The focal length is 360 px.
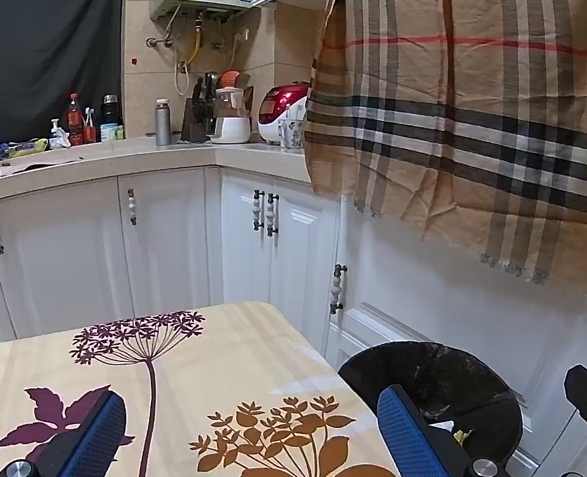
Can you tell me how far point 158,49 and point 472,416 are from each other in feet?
5.719

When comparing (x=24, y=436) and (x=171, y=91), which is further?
(x=171, y=91)

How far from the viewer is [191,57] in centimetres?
148.5

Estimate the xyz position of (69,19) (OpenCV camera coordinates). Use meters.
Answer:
(-0.943, -1.056, 1.178)

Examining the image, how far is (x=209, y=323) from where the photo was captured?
42.1cm

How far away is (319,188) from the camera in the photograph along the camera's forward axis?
67.2 cm

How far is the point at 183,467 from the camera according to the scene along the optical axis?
0.720 ft

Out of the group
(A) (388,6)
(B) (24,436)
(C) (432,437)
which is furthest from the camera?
(A) (388,6)

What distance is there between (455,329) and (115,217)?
977mm

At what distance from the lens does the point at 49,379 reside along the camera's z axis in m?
0.289

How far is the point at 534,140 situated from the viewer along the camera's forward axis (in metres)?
0.373

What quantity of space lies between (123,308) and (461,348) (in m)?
1.043

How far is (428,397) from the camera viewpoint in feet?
1.720

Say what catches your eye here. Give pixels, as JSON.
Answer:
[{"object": "cluttered countertop", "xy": [22, 163]}]

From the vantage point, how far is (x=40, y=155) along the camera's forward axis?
1230mm

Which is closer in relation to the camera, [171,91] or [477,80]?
[477,80]

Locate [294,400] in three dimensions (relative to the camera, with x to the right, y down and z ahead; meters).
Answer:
(0.003, 0.145, 0.301)

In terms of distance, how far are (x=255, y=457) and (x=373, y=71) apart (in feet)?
1.937
